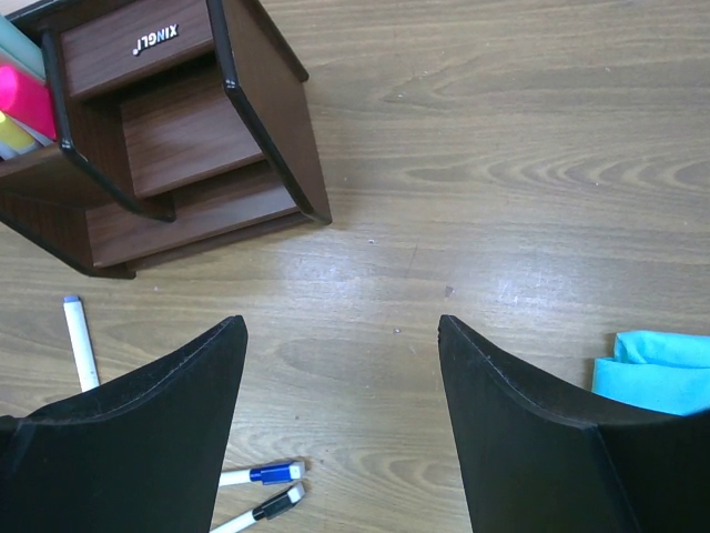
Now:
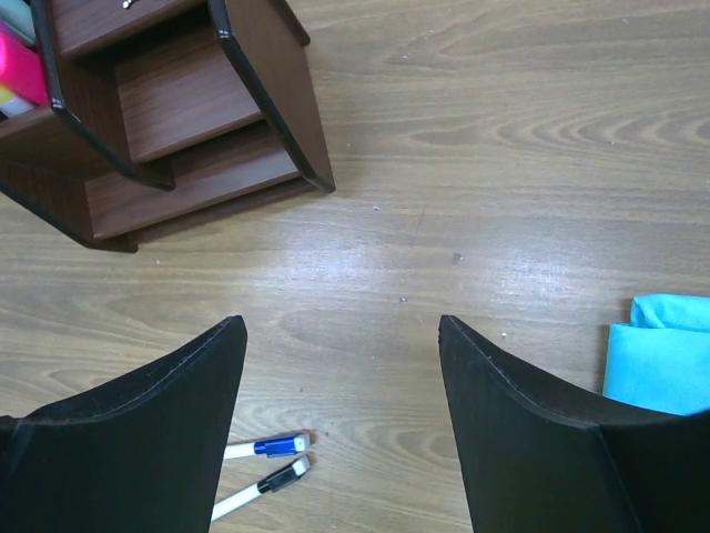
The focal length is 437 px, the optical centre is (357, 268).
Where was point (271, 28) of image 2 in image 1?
[273, 70]
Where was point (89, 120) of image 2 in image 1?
[95, 159]
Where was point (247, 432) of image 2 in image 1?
[243, 459]
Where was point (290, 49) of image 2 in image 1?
[289, 87]
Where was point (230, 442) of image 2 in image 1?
[226, 467]
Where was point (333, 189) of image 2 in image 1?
[329, 221]
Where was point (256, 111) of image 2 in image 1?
[258, 152]
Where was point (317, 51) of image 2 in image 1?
[316, 87]
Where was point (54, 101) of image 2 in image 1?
[63, 142]
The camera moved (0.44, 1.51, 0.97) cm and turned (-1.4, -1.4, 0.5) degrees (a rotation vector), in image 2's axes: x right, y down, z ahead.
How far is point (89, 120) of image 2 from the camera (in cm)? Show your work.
Same point in image 1: (95, 159)
Lens distortion: small
Corrected for the turn = (95, 159) rotated by (1.4, 1.4, -0.5) degrees = (107, 151)
Shift in y = 151 - 120 = 31 px
Pixels from centre = 151 - 268 = -117 px
Depth = (focal length * move down - pixels from centre * move ahead) / shift = (437 * 1.51 - (-117) * 0.97) / 31 = (659.87 - (-113.49)) / 31 = 773.36 / 31 = 24.9 cm
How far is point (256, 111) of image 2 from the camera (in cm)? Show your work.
Same point in image 1: (258, 152)
Lens distortion: small
Corrected for the turn = (258, 152) rotated by (1.4, 1.4, -0.5) degrees = (267, 142)
Shift in y = 142 - 111 = 31 px
Pixels from centre = 142 - 268 = -126 px
Depth = (focal length * move down - pixels from centre * move ahead) / shift = (437 * 1.51 - (-126) * 0.97) / 31 = (659.87 - (-122.22)) / 31 = 782.09 / 31 = 25.2 cm
